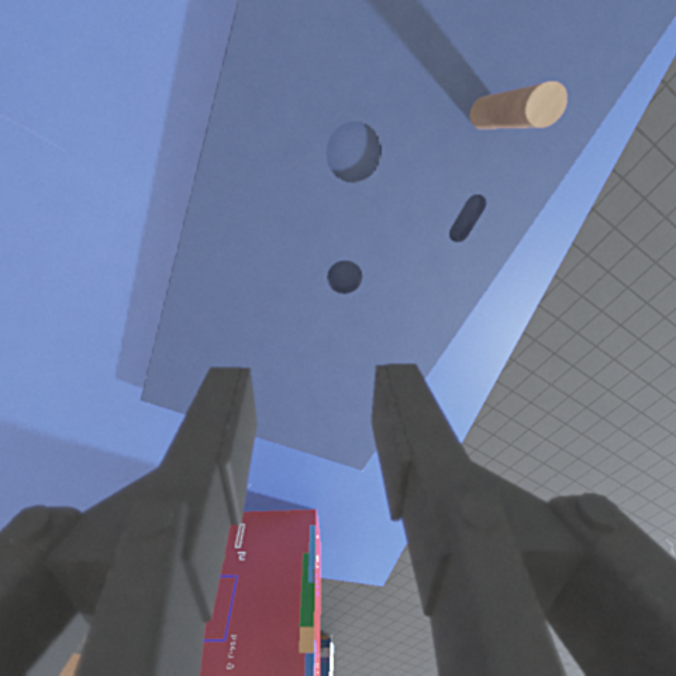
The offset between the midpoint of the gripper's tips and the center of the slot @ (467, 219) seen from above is 60 mm.
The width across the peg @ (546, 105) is 9 mm.
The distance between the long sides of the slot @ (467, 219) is 8 mm.
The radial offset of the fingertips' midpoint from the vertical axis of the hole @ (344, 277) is 11 mm.
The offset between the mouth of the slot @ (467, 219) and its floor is 6 mm.
